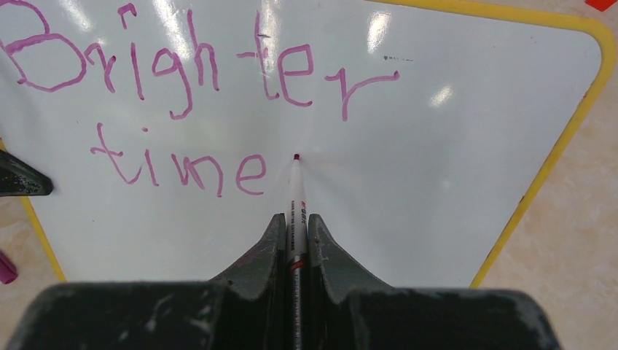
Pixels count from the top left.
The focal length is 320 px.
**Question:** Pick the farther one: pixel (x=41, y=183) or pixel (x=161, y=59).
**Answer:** That's pixel (x=41, y=183).

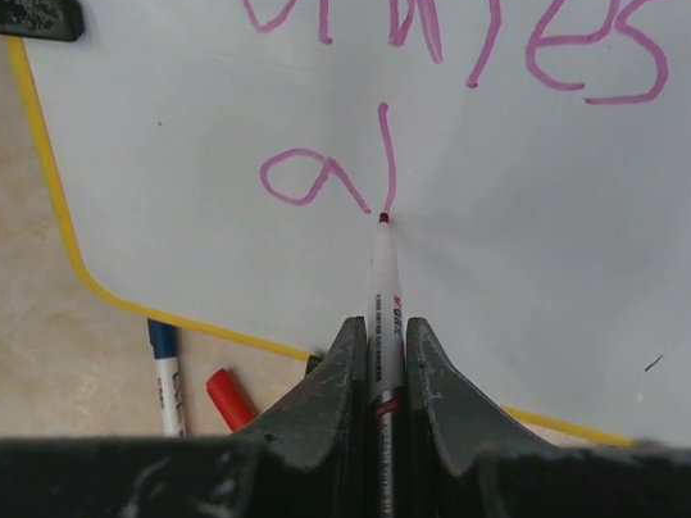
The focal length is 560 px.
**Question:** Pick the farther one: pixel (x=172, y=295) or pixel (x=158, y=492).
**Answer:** That's pixel (x=172, y=295).

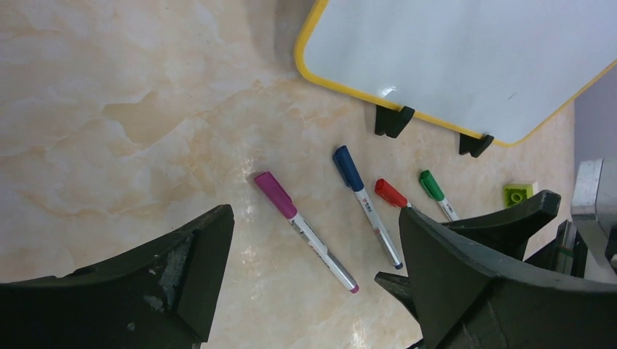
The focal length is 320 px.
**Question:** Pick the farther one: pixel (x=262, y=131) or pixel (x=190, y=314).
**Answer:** That's pixel (x=262, y=131).

